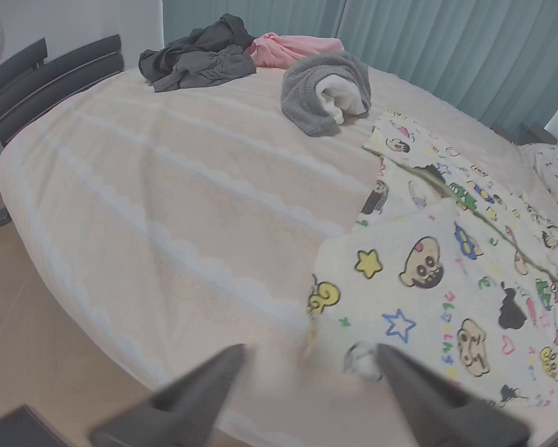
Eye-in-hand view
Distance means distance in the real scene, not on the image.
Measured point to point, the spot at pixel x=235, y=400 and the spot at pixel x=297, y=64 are 0.40 m apart.
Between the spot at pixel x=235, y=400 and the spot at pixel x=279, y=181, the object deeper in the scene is the spot at pixel x=279, y=181.
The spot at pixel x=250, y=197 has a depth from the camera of 0.18 m.
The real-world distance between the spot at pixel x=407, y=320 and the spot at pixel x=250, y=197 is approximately 0.16 m.
